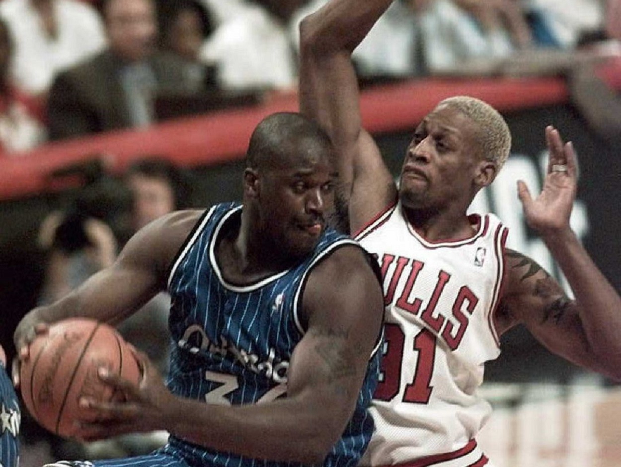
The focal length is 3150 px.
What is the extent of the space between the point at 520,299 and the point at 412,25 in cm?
1308

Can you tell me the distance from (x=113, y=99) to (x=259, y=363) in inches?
425

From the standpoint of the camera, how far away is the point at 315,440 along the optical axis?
8758 millimetres

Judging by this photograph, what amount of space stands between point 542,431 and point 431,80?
4940 millimetres

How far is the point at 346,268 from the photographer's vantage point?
30.5 ft

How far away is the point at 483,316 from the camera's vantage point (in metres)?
10.4

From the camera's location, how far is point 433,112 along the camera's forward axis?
413 inches

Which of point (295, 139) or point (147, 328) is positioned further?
point (147, 328)

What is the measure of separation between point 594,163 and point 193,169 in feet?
12.9

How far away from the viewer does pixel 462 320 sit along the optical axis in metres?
10.3

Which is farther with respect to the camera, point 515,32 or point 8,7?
point 515,32

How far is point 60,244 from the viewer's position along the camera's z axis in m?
17.1

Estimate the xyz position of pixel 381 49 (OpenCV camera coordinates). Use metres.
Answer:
(0.53, -1.37, 23.53)

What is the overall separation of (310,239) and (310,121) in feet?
1.40

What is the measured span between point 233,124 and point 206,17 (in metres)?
4.07

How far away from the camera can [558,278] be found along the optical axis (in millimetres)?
20203

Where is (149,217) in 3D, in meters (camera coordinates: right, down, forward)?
(-0.88, -0.09, 17.34)

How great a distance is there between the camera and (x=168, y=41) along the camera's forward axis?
2202 centimetres

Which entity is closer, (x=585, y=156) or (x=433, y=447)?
(x=433, y=447)

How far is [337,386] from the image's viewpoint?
29.2 feet

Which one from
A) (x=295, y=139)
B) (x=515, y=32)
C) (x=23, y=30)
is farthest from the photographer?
(x=515, y=32)

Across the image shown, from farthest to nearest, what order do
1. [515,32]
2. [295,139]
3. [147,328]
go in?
1. [515,32]
2. [147,328]
3. [295,139]

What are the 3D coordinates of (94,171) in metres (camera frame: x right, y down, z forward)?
(-1.20, -0.34, 17.41)
